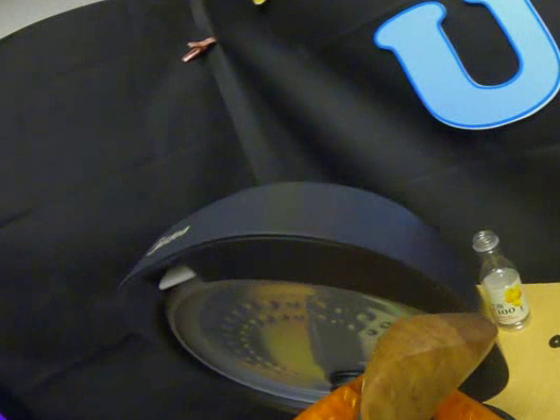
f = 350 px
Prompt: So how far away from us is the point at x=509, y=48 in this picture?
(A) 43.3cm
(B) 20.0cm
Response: A

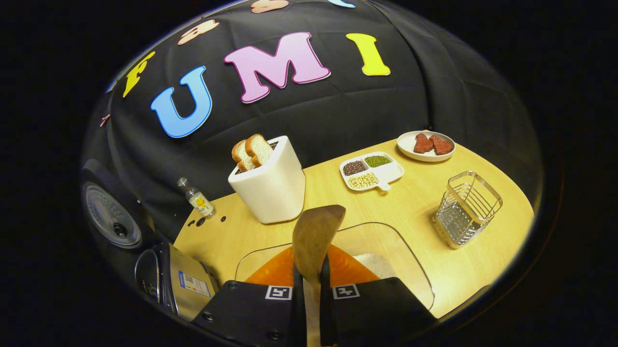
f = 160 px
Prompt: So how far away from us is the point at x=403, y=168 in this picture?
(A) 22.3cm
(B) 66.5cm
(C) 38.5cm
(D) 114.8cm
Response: C

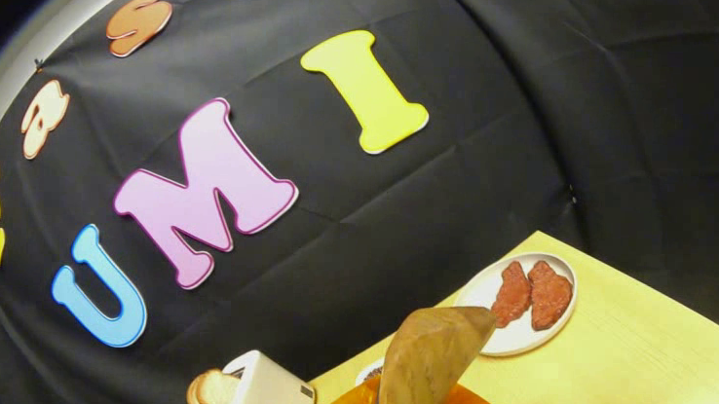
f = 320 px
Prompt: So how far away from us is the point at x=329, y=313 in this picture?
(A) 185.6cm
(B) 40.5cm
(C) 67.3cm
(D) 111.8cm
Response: C

